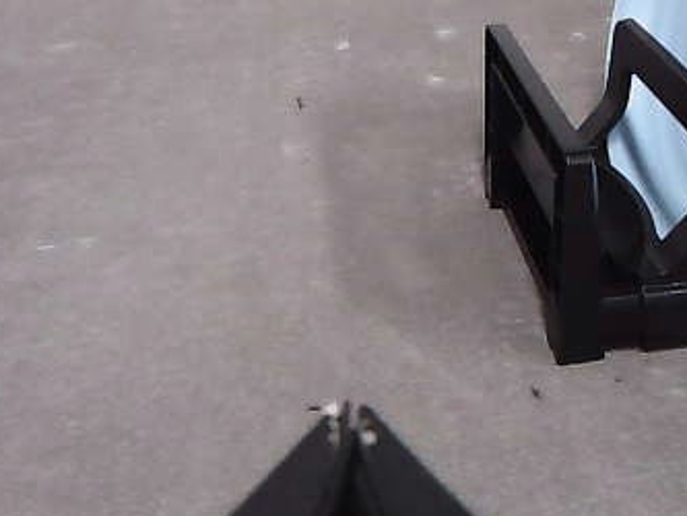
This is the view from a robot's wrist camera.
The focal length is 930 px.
whether the surface at (306, 174) is farther from the viewer than the surface at (283, 372)
Reply YES or NO. YES.
In terms of distance from the camera, does the surface at (667, 438) exceed the surface at (194, 329)? Reply YES or NO. NO.
How far is the surface at (419, 364) from me, looking through this camera? [millimeters] A rough figure will do. 320 millimeters.
Check whether the distance from the camera to the surface at (661, 170) is below 580 millimeters. Reply YES or NO. YES.
Give an estimate of the distance between the surface at (283, 372) and the surface at (419, 364). [millimeters] A rough figure will do. 47 millimeters.
What's the distance between the surface at (194, 329) and the surface at (661, 170)? [millimeters] A rough figure will do. 193 millimeters.
